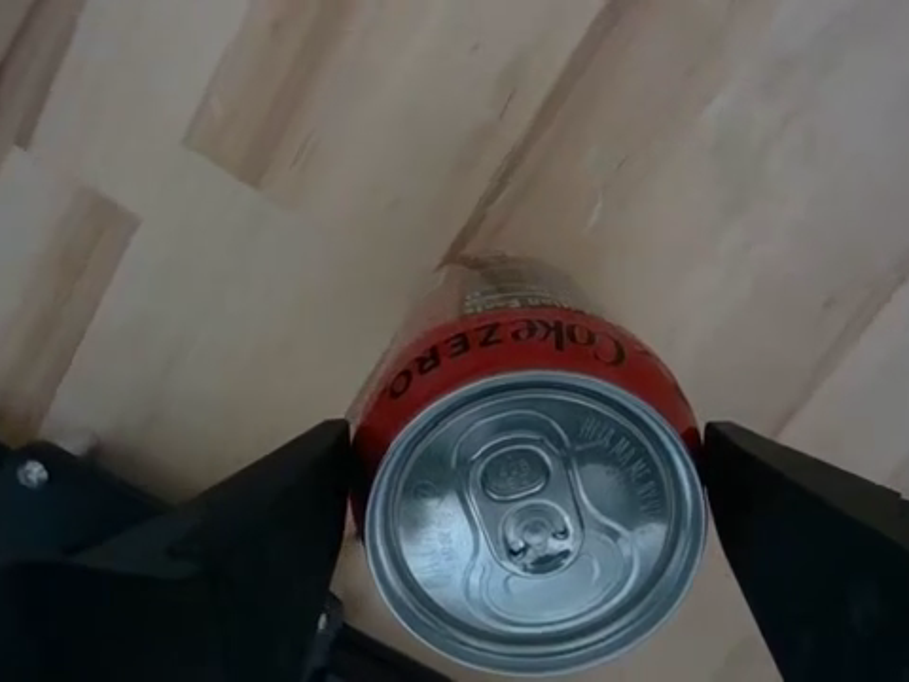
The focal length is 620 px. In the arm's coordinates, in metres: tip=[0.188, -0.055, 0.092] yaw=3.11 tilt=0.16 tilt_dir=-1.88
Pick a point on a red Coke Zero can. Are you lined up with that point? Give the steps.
Red Coke Zero can: pixel (527, 502)
Spot straight below the gripper: (541, 454)
Error right in the picture ~ -0.003 m
Error up in the picture ~ -0.004 m
Picture right, in the arm's axes = (cos(yaw), sin(yaw)) = (cos(3.11), sin(3.11)) = (-1.000, 0.032)
Picture up, in the arm's axes = (-sin(yaw), cos(yaw)) = (-0.032, -1.000)
Move = error right * picture right + error up * picture up = -0.003 * (-1.000, 0.032) + (-0.004) * (-0.032, -1.000) = (0.003, 0.004) m
New position = tip + move = (0.188, -0.055) + (0.003, 0.004) = (0.191, -0.051) m
Length of the move = sqrt(0.003**2 + 0.004**2) = 0.005 m
Lined up (within 0.02 m)? 0.005 < 0.02, so yes
